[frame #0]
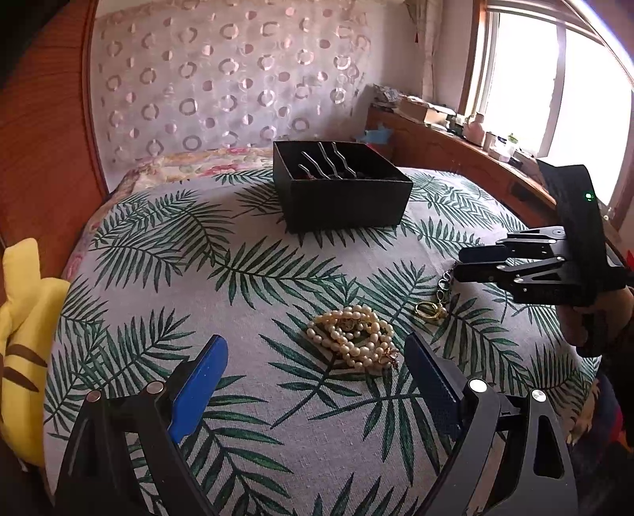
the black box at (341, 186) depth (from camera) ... 20.7 cm.
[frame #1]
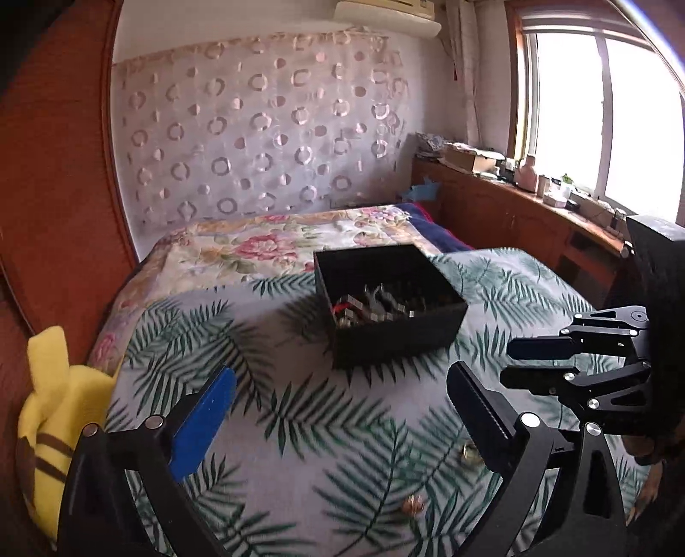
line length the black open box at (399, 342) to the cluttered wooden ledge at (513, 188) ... 161.0 cm.
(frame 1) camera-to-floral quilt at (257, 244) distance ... 112.1 cm.
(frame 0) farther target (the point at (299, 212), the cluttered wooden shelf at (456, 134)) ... The cluttered wooden shelf at (456, 134).
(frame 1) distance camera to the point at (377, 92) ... 162.6 cm.
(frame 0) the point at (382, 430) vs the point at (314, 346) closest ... The point at (382, 430).
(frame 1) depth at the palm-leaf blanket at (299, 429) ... 18.6 cm.
